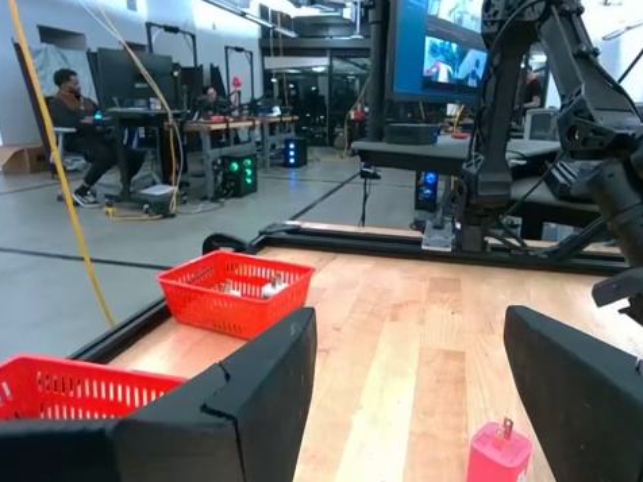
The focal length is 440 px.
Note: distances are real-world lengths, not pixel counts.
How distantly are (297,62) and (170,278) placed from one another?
16.974 ft

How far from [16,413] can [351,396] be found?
0.869ft

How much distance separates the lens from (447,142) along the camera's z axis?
4.173 feet

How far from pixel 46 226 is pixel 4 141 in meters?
2.269

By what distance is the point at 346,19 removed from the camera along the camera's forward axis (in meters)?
4.970

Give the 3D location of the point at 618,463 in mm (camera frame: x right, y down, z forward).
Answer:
(45, 34, 61)

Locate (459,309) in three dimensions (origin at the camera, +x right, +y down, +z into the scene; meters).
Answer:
(0.183, 0.091, 0.560)

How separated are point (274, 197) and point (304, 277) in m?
4.148

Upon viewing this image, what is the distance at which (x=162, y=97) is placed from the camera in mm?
4011

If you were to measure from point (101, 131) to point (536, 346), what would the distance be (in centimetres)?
463.0

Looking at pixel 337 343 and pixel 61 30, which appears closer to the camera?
pixel 337 343

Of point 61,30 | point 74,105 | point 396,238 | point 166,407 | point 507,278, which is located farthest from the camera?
point 61,30

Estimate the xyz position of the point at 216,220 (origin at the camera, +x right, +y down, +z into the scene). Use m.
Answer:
(-0.902, -0.176, 3.961)

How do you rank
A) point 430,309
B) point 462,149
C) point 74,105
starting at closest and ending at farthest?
point 430,309, point 462,149, point 74,105

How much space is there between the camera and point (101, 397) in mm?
352

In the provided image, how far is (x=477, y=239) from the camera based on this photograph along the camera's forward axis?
2.375 ft

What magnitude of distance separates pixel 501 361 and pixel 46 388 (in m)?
0.414

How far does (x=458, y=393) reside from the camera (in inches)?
15.51

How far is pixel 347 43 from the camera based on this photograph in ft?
16.307

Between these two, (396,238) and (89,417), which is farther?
(396,238)

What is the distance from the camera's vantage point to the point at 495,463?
0.903 feet

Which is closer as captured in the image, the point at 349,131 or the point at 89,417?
the point at 89,417

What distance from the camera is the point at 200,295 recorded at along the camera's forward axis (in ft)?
1.650
